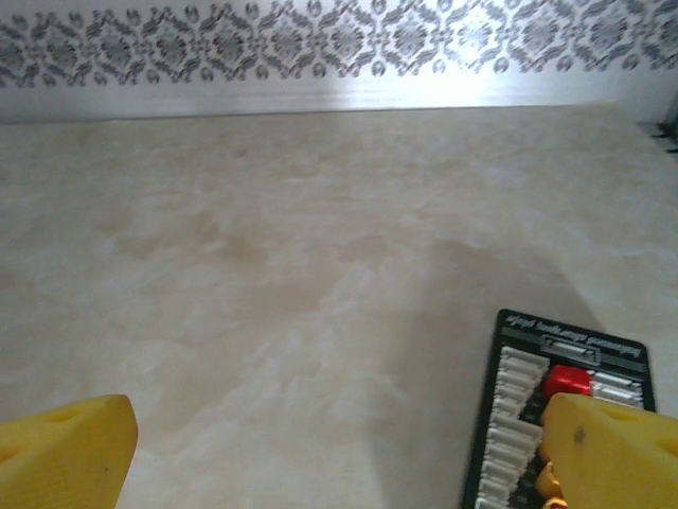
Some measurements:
- distance from camera to the point at (230, 76)? In cm, please. Digits only.
= 43.3
- Give me the depth of the point at (566, 354). In cm, please. Digits only.
= 19.0
- Depth estimate for the point at (535, 311), please. In cm, please. Digits only.
= 23.3
- How far do you reckon the point at (114, 49) is from the point at (616, 122)? In cm, please. Digits only.
= 50.2
- Quick check: how far is the point at (230, 76) from the point at (566, 354)? In cm, please. Digits only.
= 40.2
